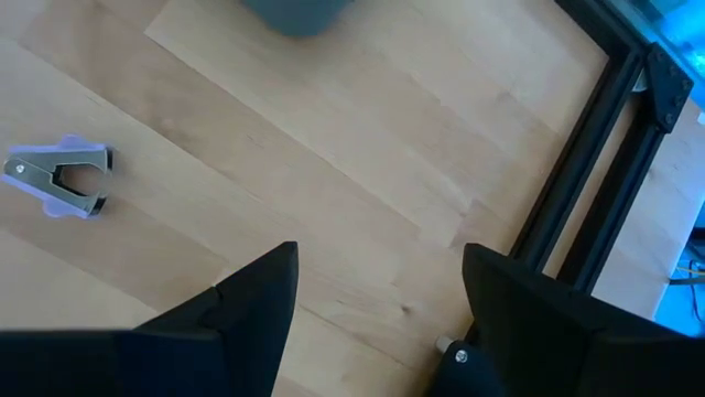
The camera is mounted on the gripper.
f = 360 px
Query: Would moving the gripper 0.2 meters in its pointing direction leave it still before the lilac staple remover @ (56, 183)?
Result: no
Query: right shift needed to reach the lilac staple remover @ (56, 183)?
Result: no
